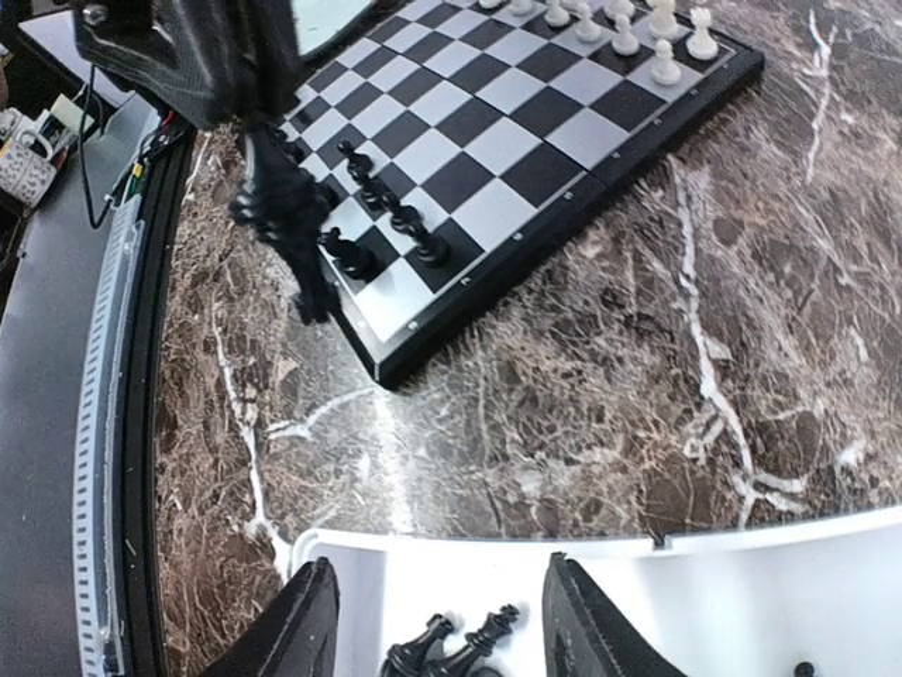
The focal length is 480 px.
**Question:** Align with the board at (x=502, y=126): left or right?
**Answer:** Right.

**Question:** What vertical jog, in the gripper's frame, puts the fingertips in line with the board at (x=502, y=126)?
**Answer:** 3.4 inches up.

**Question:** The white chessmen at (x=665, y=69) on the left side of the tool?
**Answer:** Nope.

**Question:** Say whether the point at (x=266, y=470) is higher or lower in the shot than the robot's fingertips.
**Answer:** Higher.

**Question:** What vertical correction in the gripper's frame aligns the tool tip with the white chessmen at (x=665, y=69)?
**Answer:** 5.0 inches up.

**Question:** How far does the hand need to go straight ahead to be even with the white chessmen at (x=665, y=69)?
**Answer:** 7.4 inches.

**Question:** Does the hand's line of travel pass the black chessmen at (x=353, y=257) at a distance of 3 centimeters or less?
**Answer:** Nope.

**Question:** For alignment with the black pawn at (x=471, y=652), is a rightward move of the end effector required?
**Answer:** Yep.

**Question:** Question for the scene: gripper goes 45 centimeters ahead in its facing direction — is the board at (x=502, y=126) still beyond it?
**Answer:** Nope.

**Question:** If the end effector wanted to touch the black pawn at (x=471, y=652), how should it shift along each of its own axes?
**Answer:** 0.5 inches right / 3.6 inches down / 1.2 inches forward.

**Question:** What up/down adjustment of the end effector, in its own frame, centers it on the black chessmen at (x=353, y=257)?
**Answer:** 0.8 inches up.

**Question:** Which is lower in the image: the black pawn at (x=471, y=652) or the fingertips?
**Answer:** The black pawn at (x=471, y=652).

